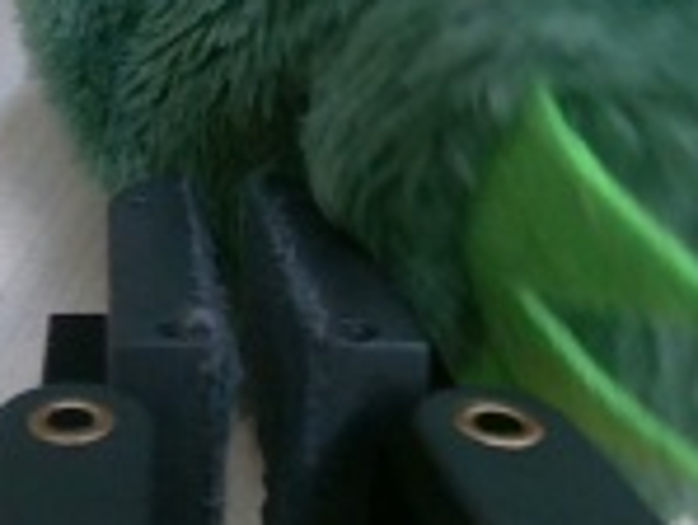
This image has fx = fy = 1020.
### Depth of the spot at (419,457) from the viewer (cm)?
I'd say 7.3 cm.

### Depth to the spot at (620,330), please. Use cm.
8.8 cm or so.

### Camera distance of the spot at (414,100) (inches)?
The camera is 3.3 in from the spot at (414,100).

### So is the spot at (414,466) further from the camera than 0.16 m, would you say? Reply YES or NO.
NO.

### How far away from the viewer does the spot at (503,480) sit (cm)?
About 6.9 cm.

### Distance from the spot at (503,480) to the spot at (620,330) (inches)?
Roughly 0.9 in.

